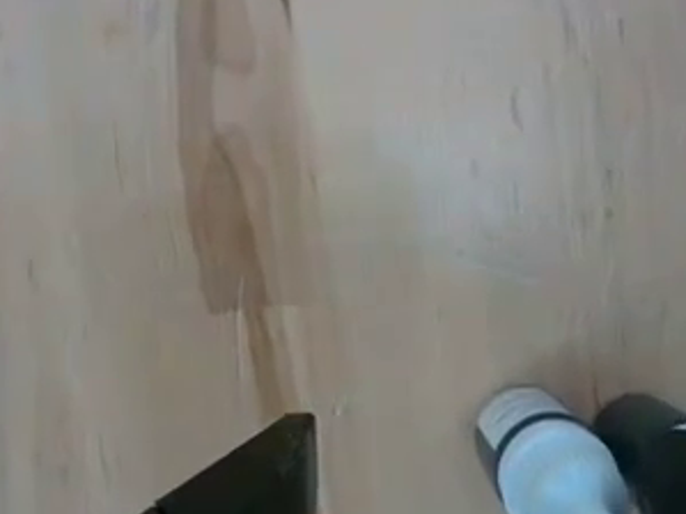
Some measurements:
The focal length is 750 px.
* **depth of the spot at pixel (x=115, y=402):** 13.7 cm.
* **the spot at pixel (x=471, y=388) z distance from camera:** 13.6 cm.
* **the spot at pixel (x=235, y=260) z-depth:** 13.6 cm.
